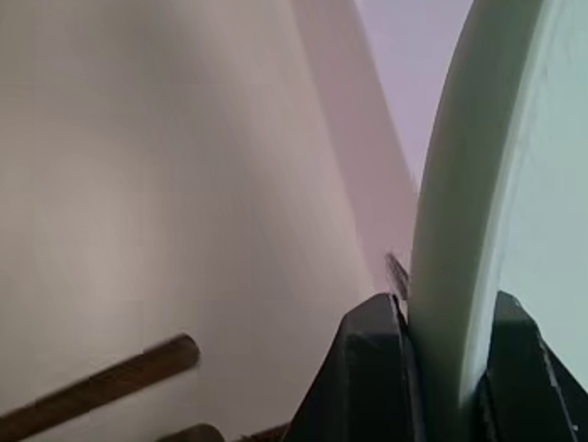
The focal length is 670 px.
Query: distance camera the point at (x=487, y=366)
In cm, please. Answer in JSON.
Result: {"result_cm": 6.8}
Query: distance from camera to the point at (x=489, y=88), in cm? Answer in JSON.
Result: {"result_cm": 7.3}
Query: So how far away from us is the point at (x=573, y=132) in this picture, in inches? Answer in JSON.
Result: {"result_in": 5.3}
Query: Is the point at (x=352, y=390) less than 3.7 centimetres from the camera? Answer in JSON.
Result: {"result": false}
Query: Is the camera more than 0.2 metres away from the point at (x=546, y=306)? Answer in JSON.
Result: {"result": false}
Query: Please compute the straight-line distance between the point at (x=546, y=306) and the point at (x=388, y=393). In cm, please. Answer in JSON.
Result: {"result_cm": 7.5}
